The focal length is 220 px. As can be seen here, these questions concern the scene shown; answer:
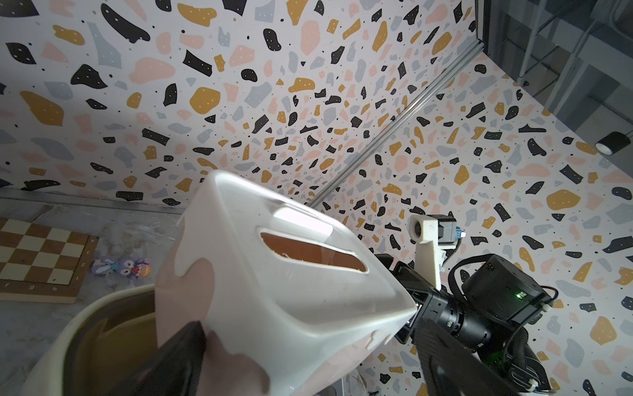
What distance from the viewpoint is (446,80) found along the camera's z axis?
773 mm

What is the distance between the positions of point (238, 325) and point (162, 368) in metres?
0.025

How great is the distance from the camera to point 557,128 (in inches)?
24.81

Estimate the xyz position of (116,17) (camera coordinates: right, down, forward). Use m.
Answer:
(-0.292, -0.263, 0.331)

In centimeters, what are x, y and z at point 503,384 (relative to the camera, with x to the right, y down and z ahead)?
(5.2, 4.5, 6.0)

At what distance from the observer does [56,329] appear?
36.6 centimetres

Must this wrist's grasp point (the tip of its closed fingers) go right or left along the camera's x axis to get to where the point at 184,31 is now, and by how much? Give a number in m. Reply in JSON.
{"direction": "left", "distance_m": 0.220}

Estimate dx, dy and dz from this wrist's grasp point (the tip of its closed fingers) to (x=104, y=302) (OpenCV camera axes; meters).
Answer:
(-0.133, 0.007, 0.046)

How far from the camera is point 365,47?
56.4 centimetres

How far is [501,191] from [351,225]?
0.517 metres

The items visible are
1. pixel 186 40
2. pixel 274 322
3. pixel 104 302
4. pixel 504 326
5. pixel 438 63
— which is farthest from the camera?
pixel 438 63

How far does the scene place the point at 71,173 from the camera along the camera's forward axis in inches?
18.55

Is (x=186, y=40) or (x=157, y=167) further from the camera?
(x=157, y=167)

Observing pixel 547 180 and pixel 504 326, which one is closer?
pixel 504 326

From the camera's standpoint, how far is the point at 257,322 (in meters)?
0.083

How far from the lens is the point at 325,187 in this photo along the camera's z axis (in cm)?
102.5

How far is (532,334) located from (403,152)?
2.098ft

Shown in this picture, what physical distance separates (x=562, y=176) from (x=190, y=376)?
3.025 ft

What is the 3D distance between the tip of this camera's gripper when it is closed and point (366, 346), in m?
0.068

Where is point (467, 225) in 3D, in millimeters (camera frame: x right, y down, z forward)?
(508, 60, 727)

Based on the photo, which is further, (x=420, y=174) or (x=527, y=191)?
(x=420, y=174)

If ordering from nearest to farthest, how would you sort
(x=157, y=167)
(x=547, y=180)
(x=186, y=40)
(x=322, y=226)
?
(x=322, y=226)
(x=186, y=40)
(x=157, y=167)
(x=547, y=180)

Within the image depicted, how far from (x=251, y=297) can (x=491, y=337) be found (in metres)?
0.351

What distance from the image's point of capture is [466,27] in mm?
670

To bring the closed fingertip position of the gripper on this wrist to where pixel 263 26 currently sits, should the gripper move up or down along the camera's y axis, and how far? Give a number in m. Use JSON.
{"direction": "up", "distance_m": 0.374}

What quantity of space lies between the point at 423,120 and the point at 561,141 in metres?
0.372

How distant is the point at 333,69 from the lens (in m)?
0.571
